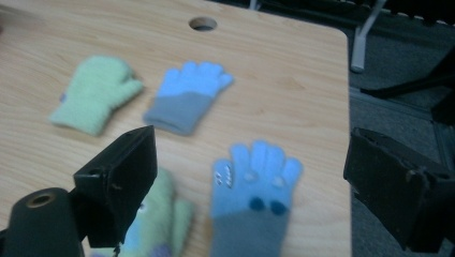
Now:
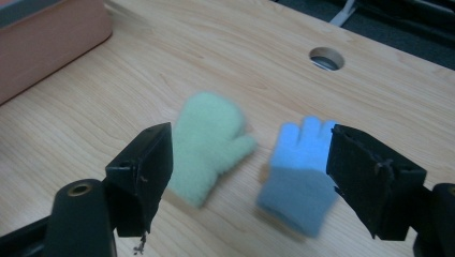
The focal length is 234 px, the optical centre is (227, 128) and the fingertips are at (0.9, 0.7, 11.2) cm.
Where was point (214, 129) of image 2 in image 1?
[105, 79]
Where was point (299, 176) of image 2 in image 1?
[177, 97]
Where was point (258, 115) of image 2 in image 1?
[146, 69]
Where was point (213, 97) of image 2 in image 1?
[102, 58]
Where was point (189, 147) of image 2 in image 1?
[84, 95]
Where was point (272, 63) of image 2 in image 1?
[157, 33]
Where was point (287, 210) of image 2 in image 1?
[165, 117]
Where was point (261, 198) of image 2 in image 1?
[146, 115]
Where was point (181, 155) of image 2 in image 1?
[77, 101]
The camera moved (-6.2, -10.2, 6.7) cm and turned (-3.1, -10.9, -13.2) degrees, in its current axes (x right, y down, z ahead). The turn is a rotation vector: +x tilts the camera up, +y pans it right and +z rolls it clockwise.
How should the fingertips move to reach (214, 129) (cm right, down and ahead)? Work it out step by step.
In image 1: (105, 79)
Lens distortion: small
Corrected for the turn = (105, 79) rotated by (3.1, 10.9, 13.2) degrees = (170, 49)
Disparity in y = 49 - 129 = -80 px
Pixels from centre = 49 - 128 = -79 px
Depth = (focal length * move down - pixels from centre * move ahead) / disparity = (234 * (-10.2) - (-79) * 6.7) / (-80) = (-2386.8 - (-529.3)) / (-80) = -1857.5 / (-80) = 23.2 cm
Right of the camera = (x - centre x) * depth / focal length = (214 - 227) * 23.2 / 234 = -1.3 cm
Down from the camera = (y - centre y) * depth / focal length = (129 - 128) * 23.2 / 234 = 0.1 cm
Offset = (right, down, depth) - fingertips = (-1.3, 0.1, 23.2) - (0.9, 0.7, 11.2) = (-2.2, -0.6, 12.0) cm
Is that point where the fingertips would close? no
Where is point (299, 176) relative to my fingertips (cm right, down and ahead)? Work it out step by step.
In image 1: (177, 97)
Lens distortion: small
Corrected for the turn = (177, 97) rotated by (3.1, 10.9, 13.2) degrees = (231, 79)
Disparity in y = 79 - 176 = -97 px
Pixels from centre = 79 - 128 = -49 px
Depth = (focal length * move down - pixels from centre * move ahead) / disparity = (234 * (-10.2) - (-49) * 6.7) / (-97) = (-2386.8 - (-328.3)) / (-97) = -2058.5 / (-97) = 21.2 cm
Right of the camera = (x - centre x) * depth / focal length = (299 - 227) * 21.2 / 234 = 6.5 cm
Down from the camera = (y - centre y) * depth / focal length = (176 - 128) * 21.2 / 234 = 4.3 cm
Offset = (right, down, depth) - fingertips = (6.5, 4.3, 21.2) - (0.9, 0.7, 11.2) = (5.6, 3.6, 10.0) cm
Is that point where the fingertips would close? no
